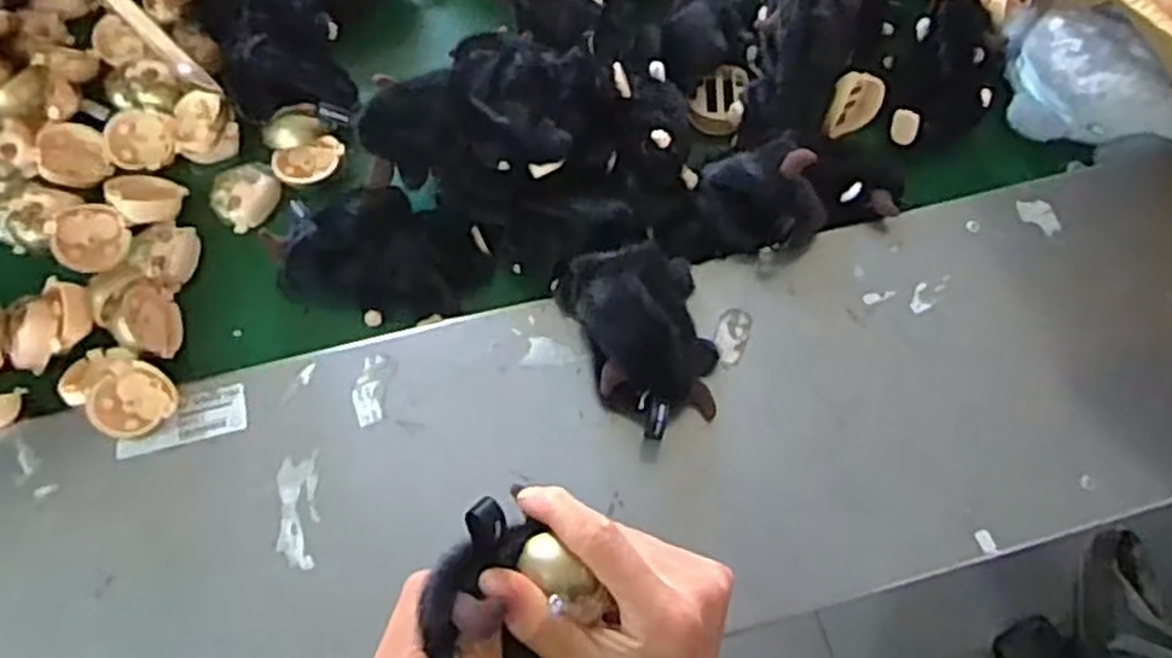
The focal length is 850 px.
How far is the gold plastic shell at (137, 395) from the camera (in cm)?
53.8
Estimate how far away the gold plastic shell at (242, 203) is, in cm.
63.2
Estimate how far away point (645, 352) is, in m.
0.536
